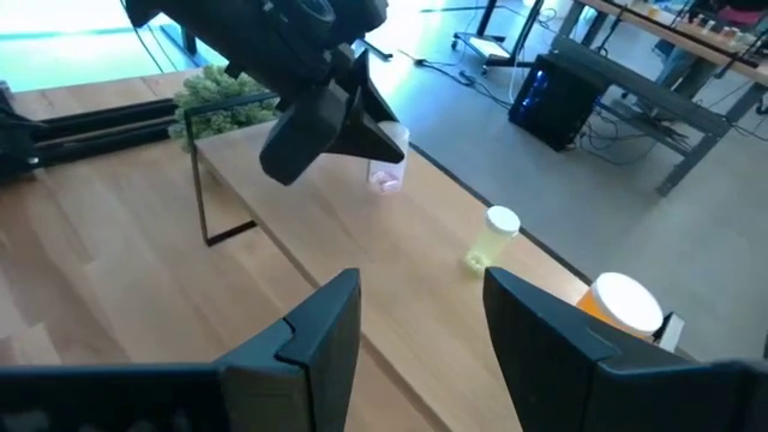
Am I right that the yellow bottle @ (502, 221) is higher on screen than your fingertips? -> yes
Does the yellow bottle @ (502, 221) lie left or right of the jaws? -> right
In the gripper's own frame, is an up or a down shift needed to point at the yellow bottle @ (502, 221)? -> down
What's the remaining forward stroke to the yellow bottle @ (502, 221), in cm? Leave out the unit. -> 17.4
